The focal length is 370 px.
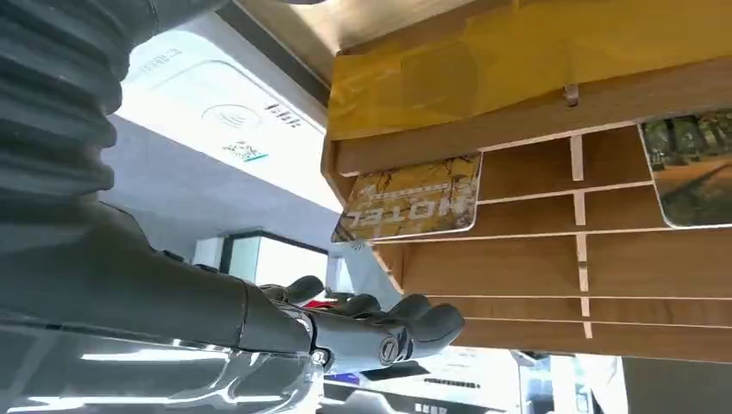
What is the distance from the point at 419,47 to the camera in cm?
16.6

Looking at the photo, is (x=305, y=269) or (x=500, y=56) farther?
(x=305, y=269)

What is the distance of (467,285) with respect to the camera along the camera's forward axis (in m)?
0.21

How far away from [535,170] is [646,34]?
0.06m

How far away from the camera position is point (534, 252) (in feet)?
0.68

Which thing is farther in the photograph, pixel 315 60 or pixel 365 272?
pixel 365 272

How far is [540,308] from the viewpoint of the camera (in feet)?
0.70

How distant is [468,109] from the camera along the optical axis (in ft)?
0.47

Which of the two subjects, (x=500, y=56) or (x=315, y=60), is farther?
(x=315, y=60)

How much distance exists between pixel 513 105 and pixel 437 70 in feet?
0.12

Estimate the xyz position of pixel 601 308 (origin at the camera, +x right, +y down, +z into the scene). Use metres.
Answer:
(0.127, 0.053, 0.200)

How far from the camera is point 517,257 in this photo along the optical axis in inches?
8.21

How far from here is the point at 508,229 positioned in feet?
0.56

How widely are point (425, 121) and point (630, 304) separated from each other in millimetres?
151

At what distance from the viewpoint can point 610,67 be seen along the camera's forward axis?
0.12m

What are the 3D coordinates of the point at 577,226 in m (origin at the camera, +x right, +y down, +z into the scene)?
(0.089, 0.007, 0.156)

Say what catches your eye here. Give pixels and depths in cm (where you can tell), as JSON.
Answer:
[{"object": "yellow HOTEL card", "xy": [410, 200]}, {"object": "rack", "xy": [605, 268], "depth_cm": 18.6}, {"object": "sensor", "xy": [216, 104]}]

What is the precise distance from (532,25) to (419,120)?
54mm
